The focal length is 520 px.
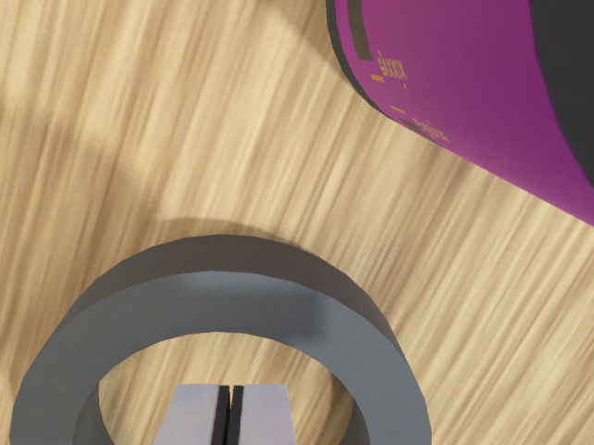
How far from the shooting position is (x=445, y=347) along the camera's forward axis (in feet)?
0.51

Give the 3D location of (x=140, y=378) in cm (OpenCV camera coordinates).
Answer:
(-4.6, 4.6, 15.0)

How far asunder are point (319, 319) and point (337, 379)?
0.139ft

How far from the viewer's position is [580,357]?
15.8cm

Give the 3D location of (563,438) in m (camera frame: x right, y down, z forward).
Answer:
(0.082, 0.067, 0.168)

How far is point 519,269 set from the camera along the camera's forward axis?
0.484 ft

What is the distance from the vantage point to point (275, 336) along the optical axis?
12.1 centimetres

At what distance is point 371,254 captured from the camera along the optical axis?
0.14 meters

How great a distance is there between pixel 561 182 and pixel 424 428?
4.10 inches

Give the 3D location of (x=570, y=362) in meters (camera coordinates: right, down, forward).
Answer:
(0.080, 0.041, 0.159)

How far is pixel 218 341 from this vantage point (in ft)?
0.48

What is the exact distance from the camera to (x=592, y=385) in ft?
0.53

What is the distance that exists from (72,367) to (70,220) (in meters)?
0.04

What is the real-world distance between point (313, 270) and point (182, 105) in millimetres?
52

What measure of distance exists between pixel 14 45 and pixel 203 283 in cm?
7.2

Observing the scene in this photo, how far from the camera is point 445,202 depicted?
140mm

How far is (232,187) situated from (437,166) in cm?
5.3

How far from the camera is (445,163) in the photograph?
0.14 meters
